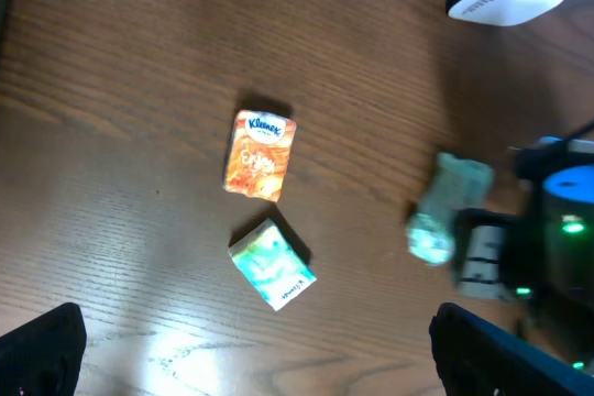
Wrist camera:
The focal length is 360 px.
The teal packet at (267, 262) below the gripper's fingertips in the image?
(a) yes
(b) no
b
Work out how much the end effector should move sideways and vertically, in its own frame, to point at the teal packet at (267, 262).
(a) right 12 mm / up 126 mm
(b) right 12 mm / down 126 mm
b
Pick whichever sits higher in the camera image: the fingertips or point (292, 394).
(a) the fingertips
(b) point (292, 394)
a
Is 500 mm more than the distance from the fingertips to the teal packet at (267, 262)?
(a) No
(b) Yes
b
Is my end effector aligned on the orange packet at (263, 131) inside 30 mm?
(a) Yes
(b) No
a
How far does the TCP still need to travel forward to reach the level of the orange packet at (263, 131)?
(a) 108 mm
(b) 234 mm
b
